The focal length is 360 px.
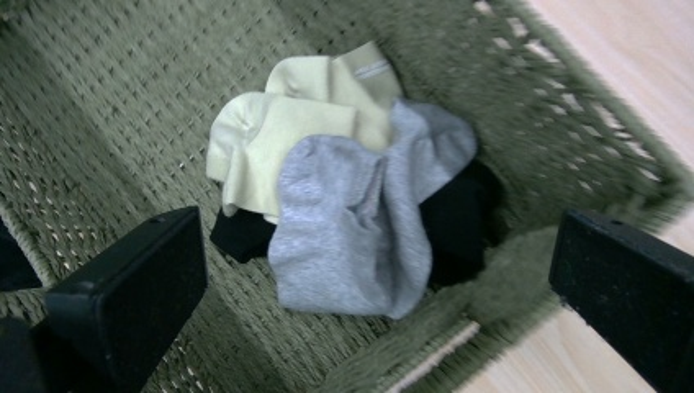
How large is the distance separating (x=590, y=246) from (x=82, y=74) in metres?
0.35

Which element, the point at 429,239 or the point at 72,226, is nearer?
the point at 429,239

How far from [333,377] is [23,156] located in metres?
0.27

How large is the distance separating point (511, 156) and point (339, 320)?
15.5 centimetres

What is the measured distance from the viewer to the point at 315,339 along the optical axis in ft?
0.81

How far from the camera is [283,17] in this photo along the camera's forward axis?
26.7cm

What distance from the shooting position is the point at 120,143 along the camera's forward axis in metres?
0.27

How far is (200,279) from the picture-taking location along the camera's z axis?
3.47 inches

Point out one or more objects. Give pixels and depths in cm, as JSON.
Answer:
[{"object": "grey sock", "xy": [360, 221], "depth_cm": 20.0}, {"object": "pale yellow sock", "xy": [280, 133], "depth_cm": 22.9}, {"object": "black sock", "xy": [454, 221], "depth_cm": 20.0}]

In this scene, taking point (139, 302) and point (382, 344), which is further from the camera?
point (382, 344)

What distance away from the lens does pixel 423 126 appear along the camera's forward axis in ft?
0.69

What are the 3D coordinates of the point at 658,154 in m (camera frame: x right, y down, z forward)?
(0.112, -0.015, 0.126)

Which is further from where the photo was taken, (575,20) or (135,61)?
(135,61)

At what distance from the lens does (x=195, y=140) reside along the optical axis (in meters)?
0.27

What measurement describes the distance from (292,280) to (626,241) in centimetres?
17.2

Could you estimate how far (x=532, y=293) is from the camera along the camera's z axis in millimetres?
141

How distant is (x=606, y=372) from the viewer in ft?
0.76

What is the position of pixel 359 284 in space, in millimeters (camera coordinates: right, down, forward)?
(7, 49, 199)
